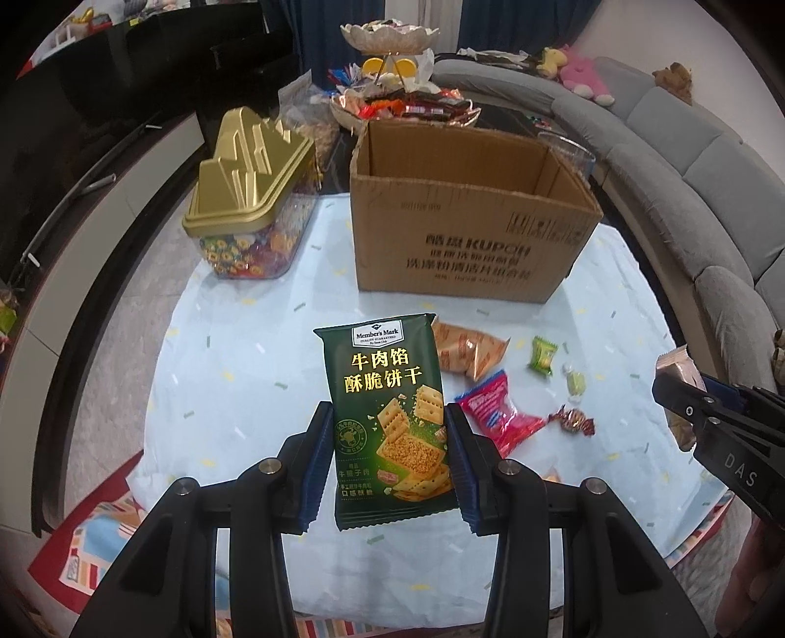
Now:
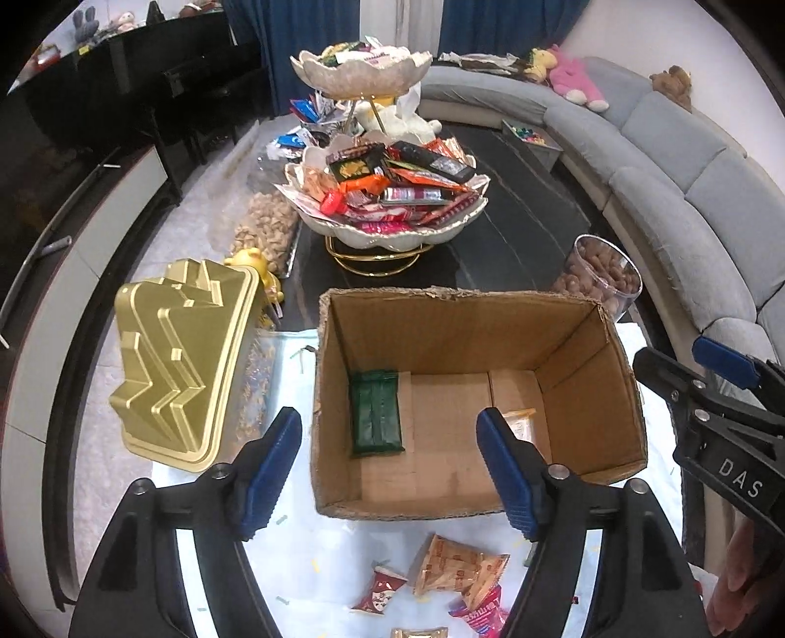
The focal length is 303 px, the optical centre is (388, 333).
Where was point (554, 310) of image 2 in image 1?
[515, 146]
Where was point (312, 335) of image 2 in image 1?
[344, 196]
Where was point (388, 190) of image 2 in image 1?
[406, 107]
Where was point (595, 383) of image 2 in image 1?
[558, 196]
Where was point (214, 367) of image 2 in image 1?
[279, 169]
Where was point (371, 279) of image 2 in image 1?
hidden
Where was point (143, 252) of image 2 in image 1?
[176, 205]
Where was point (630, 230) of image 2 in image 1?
[625, 197]
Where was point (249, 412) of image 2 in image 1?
[293, 217]
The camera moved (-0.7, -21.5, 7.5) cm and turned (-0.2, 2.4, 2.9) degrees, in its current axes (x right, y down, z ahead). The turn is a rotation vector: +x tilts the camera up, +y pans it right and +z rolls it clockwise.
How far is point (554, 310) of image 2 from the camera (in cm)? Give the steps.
In image 1: (515, 146)
Lens distortion: too large to triangulate
Depth ≈ 22.1 cm
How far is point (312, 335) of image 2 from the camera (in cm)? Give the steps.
In image 1: (344, 196)
Lens distortion: too large to triangulate
Depth ≈ 35.8 cm
